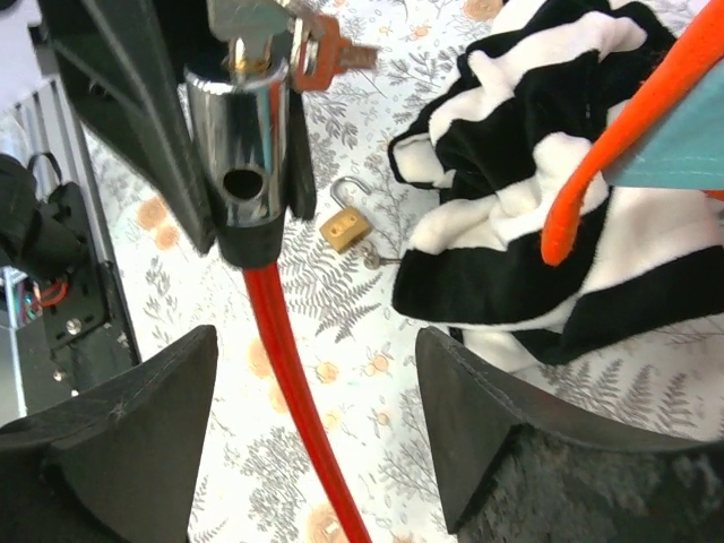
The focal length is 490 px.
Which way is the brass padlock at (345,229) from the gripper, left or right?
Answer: Right.
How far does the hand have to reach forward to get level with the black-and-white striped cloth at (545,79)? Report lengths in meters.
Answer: About 0.220 m along the axis.
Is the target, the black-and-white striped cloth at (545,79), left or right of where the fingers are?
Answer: From what I can see, right.
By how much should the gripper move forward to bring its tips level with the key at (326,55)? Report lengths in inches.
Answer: 1.1 in or so.
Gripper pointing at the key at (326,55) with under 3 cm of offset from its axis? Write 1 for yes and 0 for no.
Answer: 0
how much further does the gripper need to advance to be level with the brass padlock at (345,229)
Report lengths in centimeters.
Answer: About 22.7 cm.
